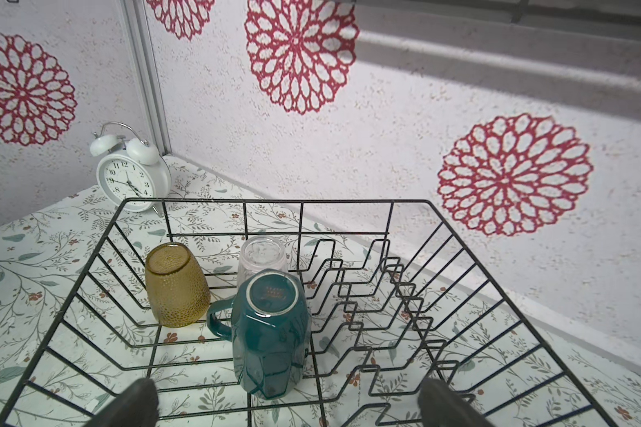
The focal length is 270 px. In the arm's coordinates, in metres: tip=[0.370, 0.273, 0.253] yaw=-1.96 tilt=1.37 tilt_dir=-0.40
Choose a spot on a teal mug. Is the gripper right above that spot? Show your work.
Teal mug: at (269, 334)
Going straight down, the gripper lands: below the image
Error right in the image: about -0.014 m
Error up in the image: about 0.096 m
Image right, in the arm's axes = (cos(yaw), sin(yaw)) = (cos(-1.96), sin(-1.96)) = (-0.379, -0.925)
Image up, in the arm's axes = (-sin(yaw), cos(yaw)) = (0.925, -0.379)
Move = error right * image right + error up * image up = -0.014 * (-0.379, -0.925) + 0.096 * (0.925, -0.379) = (0.094, -0.023) m
Goal = tip + move = (0.370, 0.273) + (0.094, -0.023) = (0.464, 0.250) m
Length of the move = sqrt(0.094^2 + (-0.023)^2) = 0.097 m
Lined up (within 0.02 m)? 0.097 >= 0.02, so no
